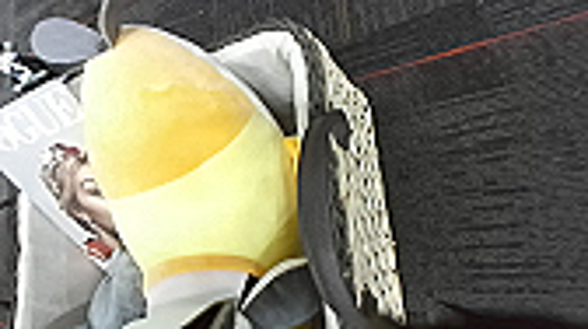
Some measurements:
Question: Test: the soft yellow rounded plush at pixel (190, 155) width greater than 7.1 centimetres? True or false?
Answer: True

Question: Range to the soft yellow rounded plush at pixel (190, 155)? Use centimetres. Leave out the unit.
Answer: 19.7

